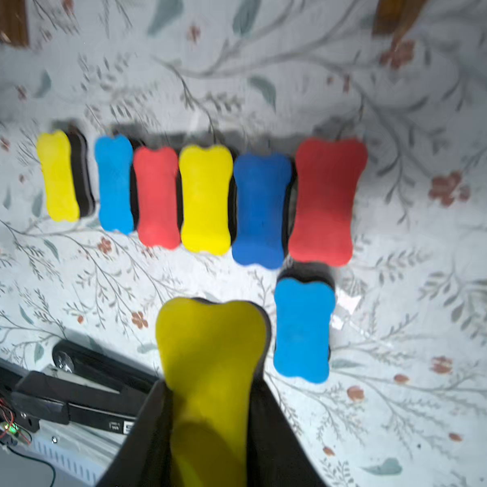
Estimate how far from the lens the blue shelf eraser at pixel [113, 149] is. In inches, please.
Its depth is about 8.3 in.

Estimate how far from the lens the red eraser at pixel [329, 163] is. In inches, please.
Its depth is about 6.2 in.

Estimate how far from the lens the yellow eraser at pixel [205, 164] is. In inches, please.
Its depth is about 7.3 in.

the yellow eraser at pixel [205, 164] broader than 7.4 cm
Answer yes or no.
no

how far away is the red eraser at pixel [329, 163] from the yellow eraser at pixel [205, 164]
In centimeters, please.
approx 7.8 cm

